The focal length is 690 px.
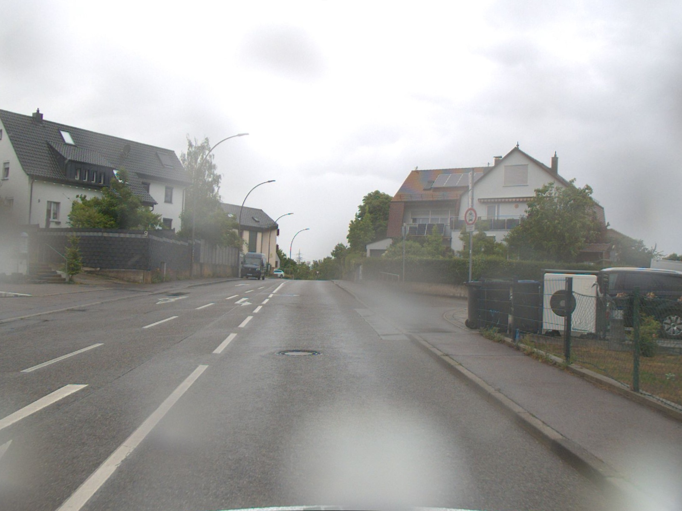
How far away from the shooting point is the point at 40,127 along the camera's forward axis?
52100 mm

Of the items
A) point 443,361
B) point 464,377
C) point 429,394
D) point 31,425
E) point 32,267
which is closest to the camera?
point 31,425

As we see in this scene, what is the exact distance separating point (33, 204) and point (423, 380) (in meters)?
45.1

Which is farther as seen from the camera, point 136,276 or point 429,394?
point 136,276

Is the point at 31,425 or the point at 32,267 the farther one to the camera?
the point at 32,267

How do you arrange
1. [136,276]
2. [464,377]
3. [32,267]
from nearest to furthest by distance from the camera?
1. [464,377]
2. [32,267]
3. [136,276]

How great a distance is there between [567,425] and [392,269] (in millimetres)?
34979

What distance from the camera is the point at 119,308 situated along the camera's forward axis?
2012 centimetres

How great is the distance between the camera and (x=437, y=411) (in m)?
7.13

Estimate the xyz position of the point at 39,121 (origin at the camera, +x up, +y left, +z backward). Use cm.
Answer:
(981, 2321, -5218)

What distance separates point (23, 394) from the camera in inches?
297

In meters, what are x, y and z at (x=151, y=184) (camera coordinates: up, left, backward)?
(5.85, 16.29, -58.60)

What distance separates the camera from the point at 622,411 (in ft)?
22.5

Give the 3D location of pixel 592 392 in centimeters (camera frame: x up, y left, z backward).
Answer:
(-145, -280, -775)

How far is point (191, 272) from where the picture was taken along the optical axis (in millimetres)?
47786

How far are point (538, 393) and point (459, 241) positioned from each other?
1949 inches

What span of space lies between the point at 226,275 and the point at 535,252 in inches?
1306

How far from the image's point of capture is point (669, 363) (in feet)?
36.9

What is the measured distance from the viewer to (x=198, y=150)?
7803cm

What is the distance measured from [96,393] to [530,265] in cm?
3284

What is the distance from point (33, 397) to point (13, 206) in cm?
4638

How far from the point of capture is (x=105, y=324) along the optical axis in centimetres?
1559

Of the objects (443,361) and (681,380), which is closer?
(681,380)
